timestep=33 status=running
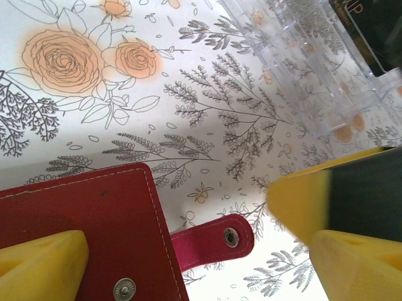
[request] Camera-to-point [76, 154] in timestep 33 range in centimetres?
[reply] Roughly 12.6 centimeters
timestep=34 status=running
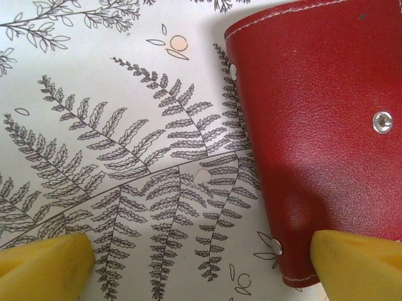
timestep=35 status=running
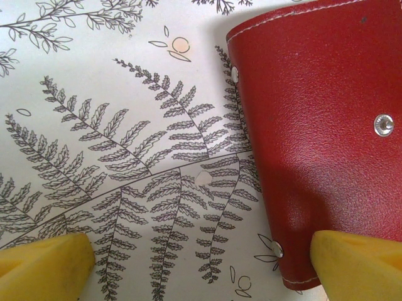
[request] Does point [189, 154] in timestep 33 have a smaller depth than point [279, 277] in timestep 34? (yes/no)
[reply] No
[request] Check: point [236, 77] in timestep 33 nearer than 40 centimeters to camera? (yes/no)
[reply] Yes
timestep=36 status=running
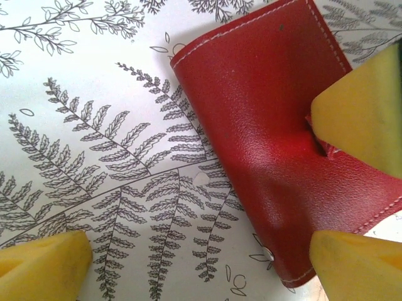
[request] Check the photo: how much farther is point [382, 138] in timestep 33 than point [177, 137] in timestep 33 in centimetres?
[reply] Roughly 14.7 centimeters
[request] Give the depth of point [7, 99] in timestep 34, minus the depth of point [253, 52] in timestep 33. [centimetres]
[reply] -12.7 centimeters
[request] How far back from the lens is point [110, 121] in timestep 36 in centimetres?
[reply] Roughly 10.1 centimeters
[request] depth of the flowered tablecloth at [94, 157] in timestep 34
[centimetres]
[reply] Roughly 9.7 centimeters
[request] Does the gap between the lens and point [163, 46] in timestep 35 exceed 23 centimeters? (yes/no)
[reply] No
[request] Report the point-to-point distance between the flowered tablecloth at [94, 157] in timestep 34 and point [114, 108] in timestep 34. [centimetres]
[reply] Roughly 2.1 centimeters
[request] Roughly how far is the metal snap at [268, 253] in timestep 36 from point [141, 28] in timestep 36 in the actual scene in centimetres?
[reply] Roughly 11.1 centimeters
